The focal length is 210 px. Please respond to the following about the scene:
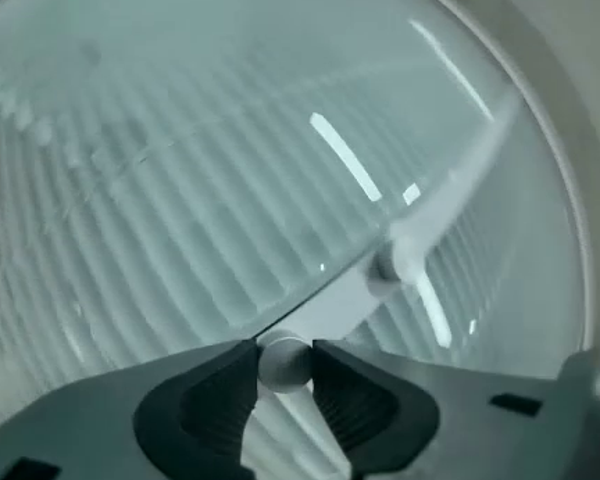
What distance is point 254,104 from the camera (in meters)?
0.17

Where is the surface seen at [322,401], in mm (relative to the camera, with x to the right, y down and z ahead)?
(12, 77, 86)

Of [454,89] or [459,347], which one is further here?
[454,89]

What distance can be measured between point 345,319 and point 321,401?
0.166ft

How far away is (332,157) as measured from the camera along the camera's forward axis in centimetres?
18.6

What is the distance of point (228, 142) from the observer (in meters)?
0.15

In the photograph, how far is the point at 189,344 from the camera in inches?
4.91

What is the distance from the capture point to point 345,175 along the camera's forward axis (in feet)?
0.61

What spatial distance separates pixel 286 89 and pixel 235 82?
0.05 meters

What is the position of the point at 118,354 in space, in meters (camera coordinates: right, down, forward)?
(-0.125, 0.082, 0.105)

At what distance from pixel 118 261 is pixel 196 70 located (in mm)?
187

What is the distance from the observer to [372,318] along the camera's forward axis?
6.93 inches

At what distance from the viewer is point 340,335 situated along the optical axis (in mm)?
123

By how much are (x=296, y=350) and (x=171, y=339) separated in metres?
0.09

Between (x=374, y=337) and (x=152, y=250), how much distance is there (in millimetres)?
194

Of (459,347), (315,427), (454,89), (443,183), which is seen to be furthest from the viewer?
(454,89)

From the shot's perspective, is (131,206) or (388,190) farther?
(388,190)

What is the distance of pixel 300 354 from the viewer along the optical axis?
9.9cm

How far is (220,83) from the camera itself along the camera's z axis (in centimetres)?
15.9

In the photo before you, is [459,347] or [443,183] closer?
[443,183]

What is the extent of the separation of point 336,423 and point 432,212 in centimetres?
16.9

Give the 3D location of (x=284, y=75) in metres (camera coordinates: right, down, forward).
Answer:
(-0.014, -0.172, 0.184)

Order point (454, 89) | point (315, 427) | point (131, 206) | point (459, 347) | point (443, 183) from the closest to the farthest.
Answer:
point (131, 206), point (315, 427), point (443, 183), point (459, 347), point (454, 89)
